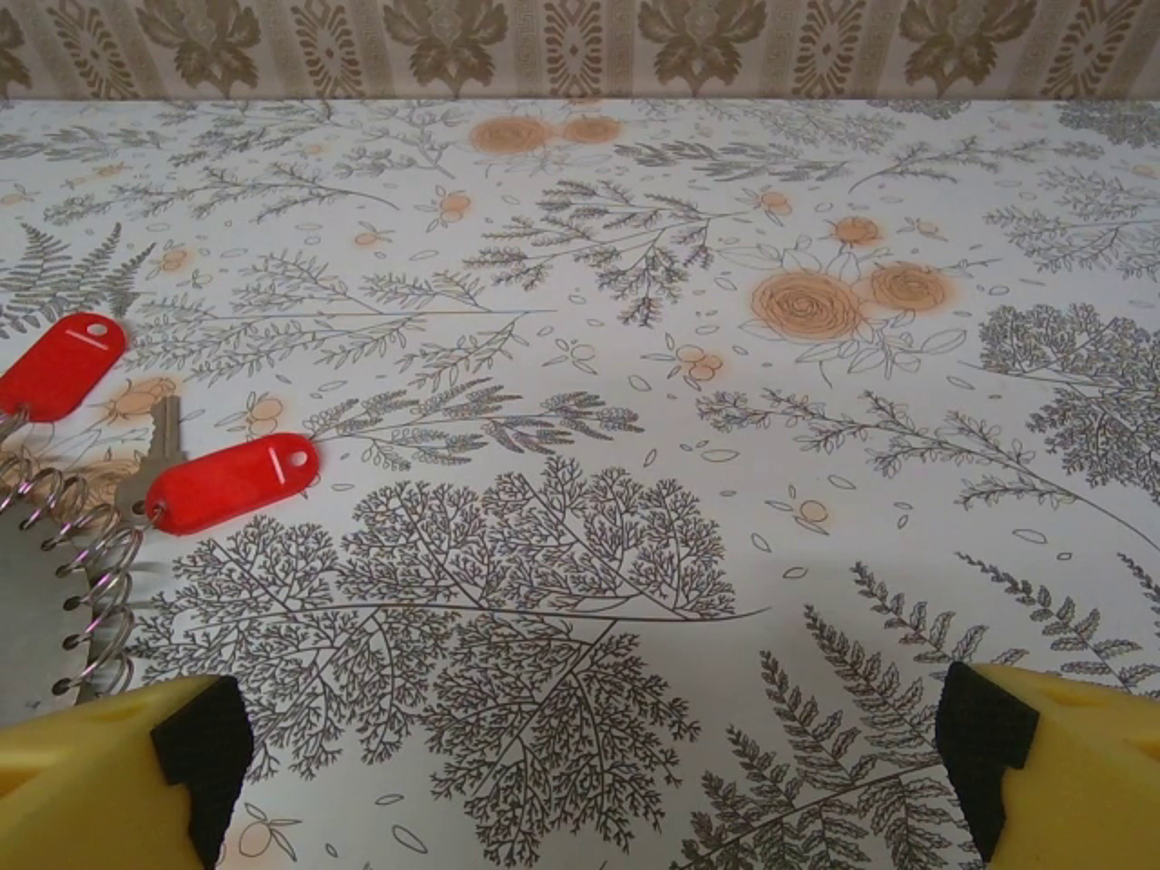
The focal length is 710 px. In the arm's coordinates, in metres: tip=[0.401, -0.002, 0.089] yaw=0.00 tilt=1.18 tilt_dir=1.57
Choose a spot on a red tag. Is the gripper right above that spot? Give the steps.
Red tag: pixel (200, 493)
Spot straight below the gripper: (601, 843)
Gap right in the picture ~ -0.112 m
Gap up in the picture ~ 0.089 m
Picture right, in the arm's axes = (cos(yaw), sin(yaw)) = (cos(0.00), sin(0.00)) = (1.000, 0.000)
Picture up, in the arm's axes = (-sin(yaw), cos(yaw)) = (0.000, 1.000)
Move = gap right * picture right + gap up * picture up = -0.112 * (1.000, 0.000) + 0.089 * (0.000, 1.000) = (-0.112, 0.089) m
Goal = tip + move = (0.401, -0.002) + (-0.112, 0.089) = (0.289, 0.087) m
Distance to move = sqrt((-0.112)**2 + 0.089**2) = 0.143 m
Lined up (within 0.02 m)? 0.143 >= 0.02, so no
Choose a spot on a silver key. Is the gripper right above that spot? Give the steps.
Silver key: pixel (164, 454)
Spot straight below the gripper: (601, 843)
Gap right in the picture ~ -0.133 m
Gap up in the picture ~ 0.110 m
Picture right, in the arm's axes = (cos(yaw), sin(yaw)) = (cos(0.00), sin(0.00)) = (1.000, 0.000)
Picture up, in the arm's axes = (-sin(yaw), cos(yaw)) = (0.000, 1.000)
Move = gap right * picture right + gap up * picture up = -0.133 * (1.000, 0.000) + 0.110 * (0.000, 1.000) = (-0.133, 0.110) m
Goal = tip + move = (0.401, -0.002) + (-0.133, 0.110) = (0.268, 0.108) m
Distance to move = sqrt((-0.133)**2 + 0.110**2) = 0.173 m
Lined up (within 0.02 m)? 0.173 >= 0.02, so no
